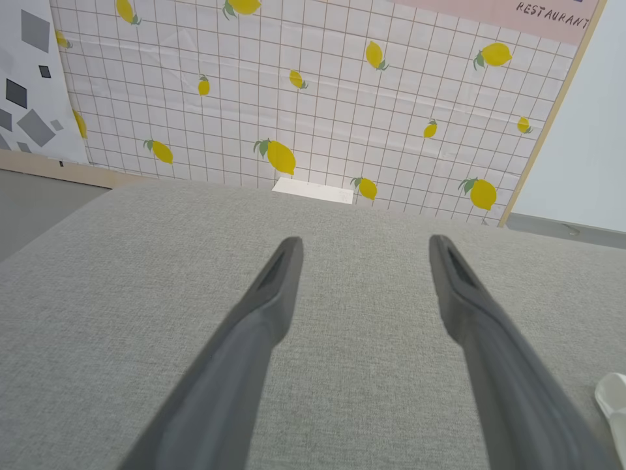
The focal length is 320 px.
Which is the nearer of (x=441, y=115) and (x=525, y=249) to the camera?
(x=525, y=249)

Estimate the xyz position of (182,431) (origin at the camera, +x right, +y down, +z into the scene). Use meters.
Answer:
(-0.023, 0.034, 0.059)

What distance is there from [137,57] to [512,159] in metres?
1.01

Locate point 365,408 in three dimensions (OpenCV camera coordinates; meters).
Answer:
(0.032, 0.107, 0.197)

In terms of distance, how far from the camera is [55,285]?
0.896 feet

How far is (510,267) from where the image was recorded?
1.071ft

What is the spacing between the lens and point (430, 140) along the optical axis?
824 millimetres

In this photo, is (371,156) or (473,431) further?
(371,156)

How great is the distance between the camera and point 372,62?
0.75 meters

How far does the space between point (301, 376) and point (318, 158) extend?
2.483ft

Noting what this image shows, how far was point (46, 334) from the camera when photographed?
0.23m

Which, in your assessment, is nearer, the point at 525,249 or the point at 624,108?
the point at 525,249

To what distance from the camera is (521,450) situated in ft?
0.19

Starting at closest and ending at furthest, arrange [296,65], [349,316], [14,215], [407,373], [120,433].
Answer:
[120,433]
[407,373]
[349,316]
[296,65]
[14,215]

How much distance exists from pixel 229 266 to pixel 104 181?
3.182 feet

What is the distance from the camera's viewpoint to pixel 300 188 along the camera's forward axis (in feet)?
3.02

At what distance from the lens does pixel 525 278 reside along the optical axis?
313 mm

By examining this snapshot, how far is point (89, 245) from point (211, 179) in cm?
70.4

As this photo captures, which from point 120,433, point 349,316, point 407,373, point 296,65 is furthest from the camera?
point 296,65

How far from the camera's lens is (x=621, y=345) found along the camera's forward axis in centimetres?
24.2

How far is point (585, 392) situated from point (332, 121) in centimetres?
77.3

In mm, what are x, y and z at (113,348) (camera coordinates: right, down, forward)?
(-131, 74, 227)

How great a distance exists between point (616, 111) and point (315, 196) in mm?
958
